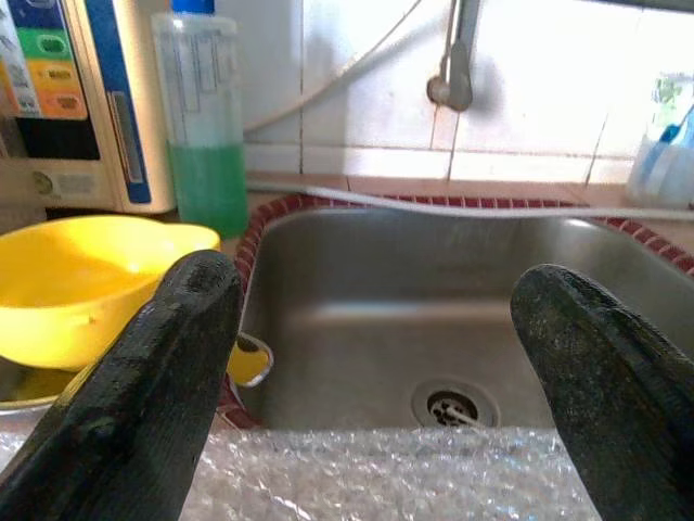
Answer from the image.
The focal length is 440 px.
* **depth reading for pixel [619, 28] (millimetres):** 507
* **depth of pixel [146, 102] (millimetres):** 330
* **pixel [142, 109] observed depth (millimetres):** 332
